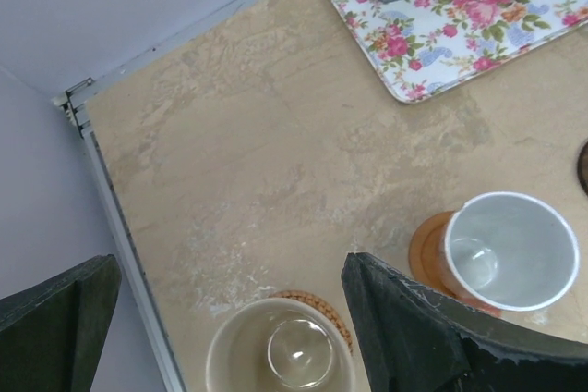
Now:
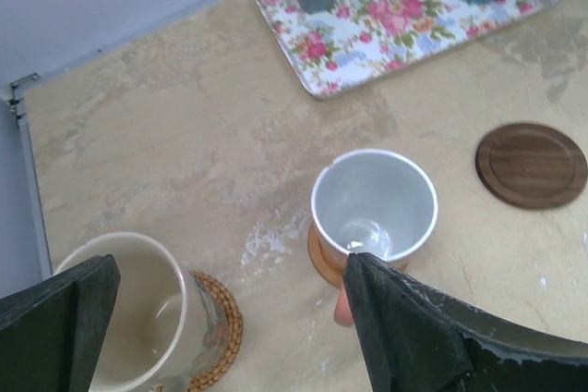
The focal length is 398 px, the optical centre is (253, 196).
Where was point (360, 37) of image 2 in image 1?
[444, 30]
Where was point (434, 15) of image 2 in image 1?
[525, 0]
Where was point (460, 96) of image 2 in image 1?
[557, 96]
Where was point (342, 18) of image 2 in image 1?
[421, 7]
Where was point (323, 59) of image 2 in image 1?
[405, 57]
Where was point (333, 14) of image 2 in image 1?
[411, 3]
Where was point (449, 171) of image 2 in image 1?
[548, 181]
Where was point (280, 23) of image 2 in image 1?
[352, 15]
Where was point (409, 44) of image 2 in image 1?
[498, 37]
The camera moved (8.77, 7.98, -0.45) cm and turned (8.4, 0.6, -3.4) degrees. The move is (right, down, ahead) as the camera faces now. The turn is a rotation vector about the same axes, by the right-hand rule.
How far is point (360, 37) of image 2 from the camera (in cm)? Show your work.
In image 1: (444, 30)
Lens distortion: small
With the camera's turn undone = (444, 30) rotated by (-8.4, -0.6, 3.4) degrees = (438, 106)
Disparity in x = 438 - 360 = 78 px
Pixels from centre = 438 - 253 = 185 px
Depth = (focal length × move right - pixels from centre × move ahead) / disparity = (398 × 8.77 - 185 × (-0.45)) / 78 = (3490.46 - (-83.25)) / 78 = 3573.71 / 78 = 45.8 cm
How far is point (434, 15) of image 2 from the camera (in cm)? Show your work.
In image 1: (525, 0)
Lens distortion: small
With the camera's turn undone = (525, 0) rotated by (-8.4, -0.6, 3.4) degrees = (513, 84)
Disparity in x = 513 - 434 = 79 px
Pixels from centre = 513 - 253 = 260 px
Depth = (focal length × move right - pixels from centre × move ahead) / disparity = (398 × 8.77 - 260 × (-0.45)) / 79 = (3490.46 - (-117)) / 79 = 3607.46 / 79 = 45.7 cm
